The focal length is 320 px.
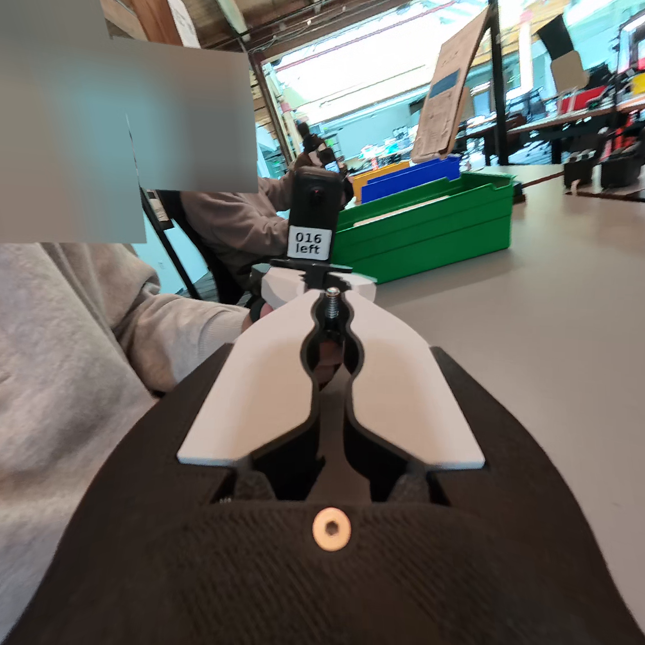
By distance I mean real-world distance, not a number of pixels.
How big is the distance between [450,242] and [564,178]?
1.306 ft

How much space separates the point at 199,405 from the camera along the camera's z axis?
0.078 m

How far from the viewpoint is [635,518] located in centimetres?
14.6

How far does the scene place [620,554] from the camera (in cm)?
13.8

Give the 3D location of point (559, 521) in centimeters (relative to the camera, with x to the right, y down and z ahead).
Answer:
(4.2, 3.5, 5.6)

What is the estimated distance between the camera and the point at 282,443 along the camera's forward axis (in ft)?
0.227

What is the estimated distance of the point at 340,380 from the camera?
31.6 centimetres

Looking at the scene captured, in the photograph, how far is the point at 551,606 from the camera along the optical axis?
4.3 cm

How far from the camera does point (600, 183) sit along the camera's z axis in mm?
547

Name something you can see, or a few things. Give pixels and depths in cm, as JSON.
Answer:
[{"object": "silver threaded stud", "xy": [331, 312], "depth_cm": 13.6}, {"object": "green bin", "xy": [425, 228], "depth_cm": 44.4}]

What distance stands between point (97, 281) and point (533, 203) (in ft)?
2.437

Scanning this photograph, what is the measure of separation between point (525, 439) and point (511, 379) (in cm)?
20.4

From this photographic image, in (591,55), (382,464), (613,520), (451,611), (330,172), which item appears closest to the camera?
(451,611)

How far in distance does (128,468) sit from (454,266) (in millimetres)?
481

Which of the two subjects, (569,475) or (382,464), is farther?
(569,475)

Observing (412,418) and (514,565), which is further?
(412,418)

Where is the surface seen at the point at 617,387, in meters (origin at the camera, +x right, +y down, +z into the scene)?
(0.200, 0.043, 0.206)

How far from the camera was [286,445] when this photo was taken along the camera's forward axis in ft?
0.228
